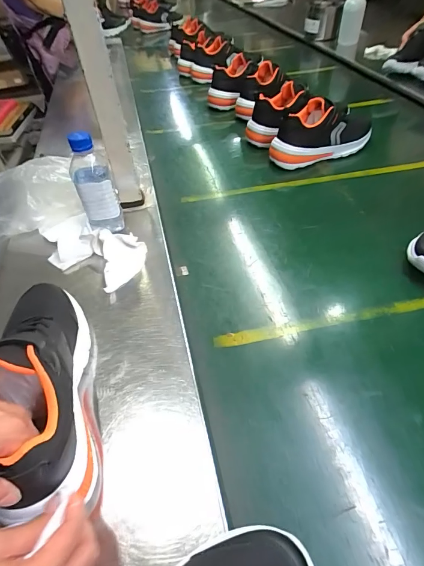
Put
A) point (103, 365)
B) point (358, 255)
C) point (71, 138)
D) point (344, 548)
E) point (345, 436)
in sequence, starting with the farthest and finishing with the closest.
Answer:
point (358, 255) → point (71, 138) → point (103, 365) → point (345, 436) → point (344, 548)

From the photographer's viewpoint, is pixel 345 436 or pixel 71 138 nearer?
pixel 345 436

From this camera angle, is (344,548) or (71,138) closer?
(344,548)

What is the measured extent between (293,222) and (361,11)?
113.3 centimetres

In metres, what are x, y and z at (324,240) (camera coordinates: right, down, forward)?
(0.192, -0.072, 0.576)

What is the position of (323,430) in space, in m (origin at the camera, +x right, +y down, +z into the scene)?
(0.121, 0.160, 0.367)

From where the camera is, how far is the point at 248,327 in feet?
1.537

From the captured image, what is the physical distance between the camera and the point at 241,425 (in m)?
0.385

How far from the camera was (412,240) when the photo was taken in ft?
1.775

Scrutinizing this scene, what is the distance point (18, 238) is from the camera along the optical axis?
0.599 metres

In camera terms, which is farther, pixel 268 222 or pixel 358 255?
pixel 268 222

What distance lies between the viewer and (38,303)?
415mm

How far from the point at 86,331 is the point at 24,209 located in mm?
294

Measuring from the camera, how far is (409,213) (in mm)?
584

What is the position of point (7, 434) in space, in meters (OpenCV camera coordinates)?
(-0.150, 0.111, 0.248)

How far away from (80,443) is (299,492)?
215 millimetres

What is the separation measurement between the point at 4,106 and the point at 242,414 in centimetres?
194.0

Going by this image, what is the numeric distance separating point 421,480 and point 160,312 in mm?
346

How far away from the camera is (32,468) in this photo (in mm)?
252

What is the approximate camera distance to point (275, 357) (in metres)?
0.428

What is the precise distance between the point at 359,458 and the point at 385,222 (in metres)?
0.395

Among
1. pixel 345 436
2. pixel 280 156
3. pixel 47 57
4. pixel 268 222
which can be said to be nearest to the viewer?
pixel 345 436

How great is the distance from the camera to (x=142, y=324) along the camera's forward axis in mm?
453
